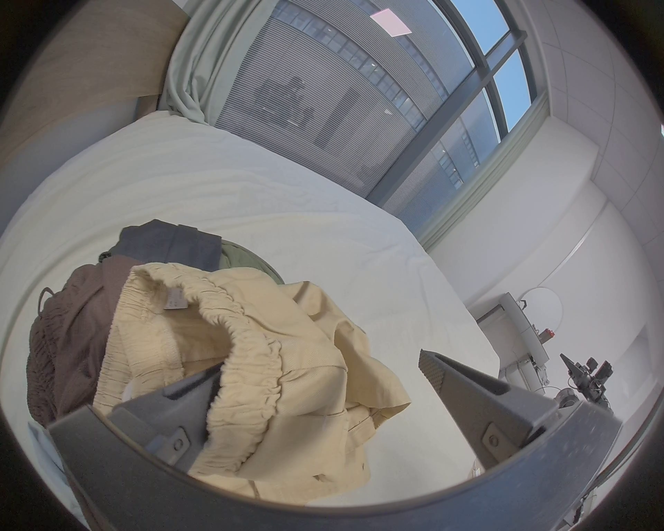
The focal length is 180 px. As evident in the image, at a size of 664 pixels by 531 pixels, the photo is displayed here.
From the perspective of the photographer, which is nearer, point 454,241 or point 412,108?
point 412,108

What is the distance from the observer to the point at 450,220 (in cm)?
170.8

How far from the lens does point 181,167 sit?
0.32 m

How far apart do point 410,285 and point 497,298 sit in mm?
1957

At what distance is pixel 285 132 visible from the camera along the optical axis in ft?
3.01

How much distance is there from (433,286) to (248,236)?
34.42 inches

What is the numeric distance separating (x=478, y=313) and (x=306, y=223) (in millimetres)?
2358

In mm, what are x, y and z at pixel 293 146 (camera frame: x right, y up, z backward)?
(-246, 765, -1003)

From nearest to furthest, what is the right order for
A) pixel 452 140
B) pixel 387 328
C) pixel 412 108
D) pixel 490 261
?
pixel 387 328, pixel 412 108, pixel 452 140, pixel 490 261

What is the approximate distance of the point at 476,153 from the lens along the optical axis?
1.31 meters

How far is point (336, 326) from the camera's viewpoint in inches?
7.57

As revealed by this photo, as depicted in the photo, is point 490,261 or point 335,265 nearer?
point 335,265

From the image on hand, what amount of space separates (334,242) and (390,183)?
1.14 m

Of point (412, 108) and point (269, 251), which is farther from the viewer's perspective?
point (412, 108)

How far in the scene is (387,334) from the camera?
382 millimetres

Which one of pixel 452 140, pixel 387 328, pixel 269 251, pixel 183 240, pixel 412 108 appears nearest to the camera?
pixel 183 240

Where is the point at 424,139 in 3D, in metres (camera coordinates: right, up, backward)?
(0.719, 0.993, -1.122)

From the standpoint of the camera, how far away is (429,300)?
67.1cm

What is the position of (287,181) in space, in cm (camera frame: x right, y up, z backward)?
(-16.8, 32.3, -63.5)

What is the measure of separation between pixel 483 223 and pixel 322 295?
232.2cm

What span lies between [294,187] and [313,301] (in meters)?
0.54

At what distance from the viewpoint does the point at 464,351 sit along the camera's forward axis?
0.57 m

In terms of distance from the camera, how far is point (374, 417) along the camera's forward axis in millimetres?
196
